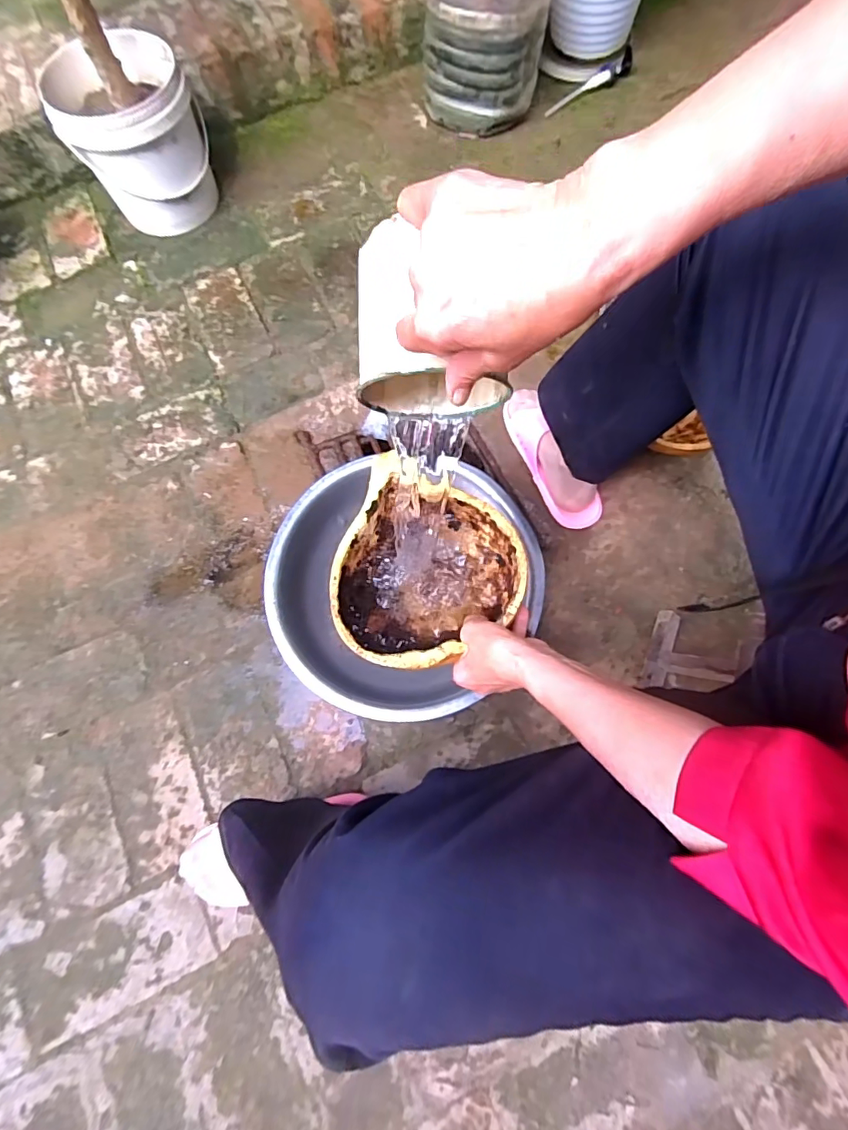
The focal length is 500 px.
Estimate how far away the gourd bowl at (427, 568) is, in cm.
54.2
